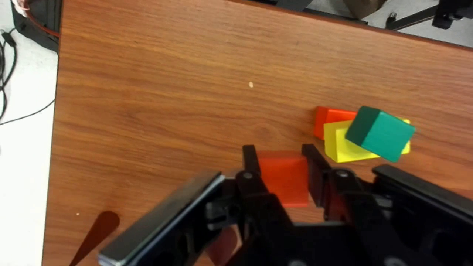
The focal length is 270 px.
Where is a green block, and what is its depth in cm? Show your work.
Position in the image: (387, 134)
Edge pixels: (370, 152), (389, 114)
Apparent span = √((389 - 370)² + (152 - 114)²) = 42 px
Real span ≈ 2.8 cm
Distance = focal length × real span / apparent span = 270 × 2.8 / 42 = 18.0 cm
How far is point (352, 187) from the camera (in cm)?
11.6
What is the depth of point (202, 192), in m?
0.111
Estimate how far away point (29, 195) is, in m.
1.120
